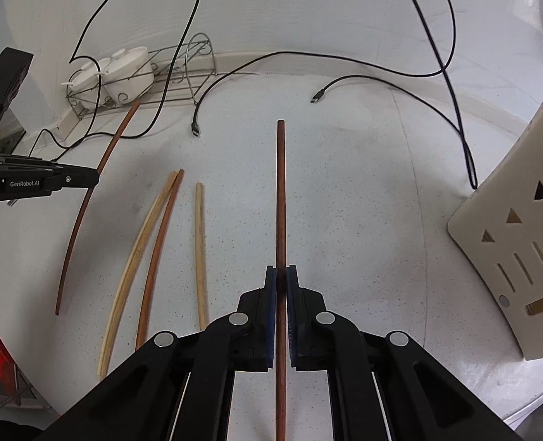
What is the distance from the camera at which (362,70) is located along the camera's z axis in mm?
297

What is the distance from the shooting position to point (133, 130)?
0.973ft

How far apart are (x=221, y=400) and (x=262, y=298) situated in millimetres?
49

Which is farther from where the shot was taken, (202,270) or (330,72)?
(330,72)

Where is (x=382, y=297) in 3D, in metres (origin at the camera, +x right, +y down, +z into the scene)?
(0.090, 0.063, 0.172)

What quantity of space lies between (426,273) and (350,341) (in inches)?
6.21

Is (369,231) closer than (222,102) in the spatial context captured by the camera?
Yes

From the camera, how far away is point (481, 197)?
0.137m

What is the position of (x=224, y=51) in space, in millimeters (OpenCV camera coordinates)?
(-81, -279, 316)

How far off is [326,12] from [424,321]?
389 millimetres

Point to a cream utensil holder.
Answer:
(528,249)

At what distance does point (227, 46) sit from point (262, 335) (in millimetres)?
404

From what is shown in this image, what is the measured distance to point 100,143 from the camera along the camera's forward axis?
0.293m

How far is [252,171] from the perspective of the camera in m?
0.239

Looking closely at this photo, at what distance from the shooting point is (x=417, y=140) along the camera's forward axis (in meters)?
0.250

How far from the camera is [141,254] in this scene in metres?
0.202

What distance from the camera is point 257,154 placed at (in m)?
0.250

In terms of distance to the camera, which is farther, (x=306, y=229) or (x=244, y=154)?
(x=244, y=154)
